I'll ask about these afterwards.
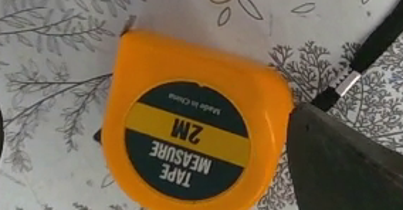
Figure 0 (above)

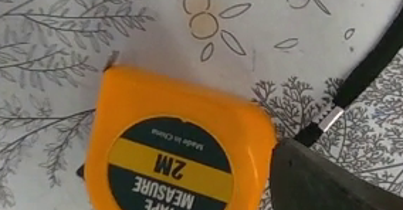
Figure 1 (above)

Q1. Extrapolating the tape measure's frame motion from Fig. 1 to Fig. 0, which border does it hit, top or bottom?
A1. top

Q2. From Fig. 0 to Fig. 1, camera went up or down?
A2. up

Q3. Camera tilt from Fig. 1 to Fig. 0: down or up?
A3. down

